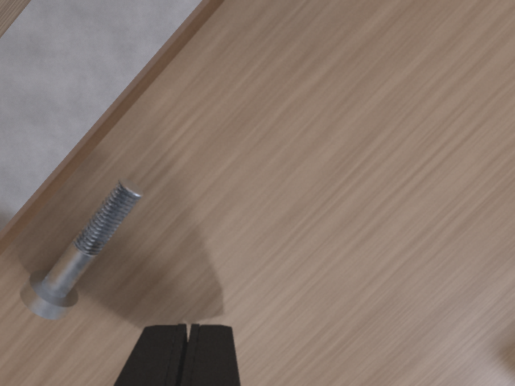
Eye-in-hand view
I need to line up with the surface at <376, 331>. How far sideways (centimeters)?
5.0 cm to the right, roughly.
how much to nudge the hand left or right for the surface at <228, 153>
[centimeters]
1.0 cm to the right or so.
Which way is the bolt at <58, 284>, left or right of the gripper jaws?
That's left.
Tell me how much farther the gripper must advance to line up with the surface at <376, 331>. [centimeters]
1.3 cm more.
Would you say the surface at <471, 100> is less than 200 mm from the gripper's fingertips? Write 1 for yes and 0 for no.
1
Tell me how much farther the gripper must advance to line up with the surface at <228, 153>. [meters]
0.011 m or so.
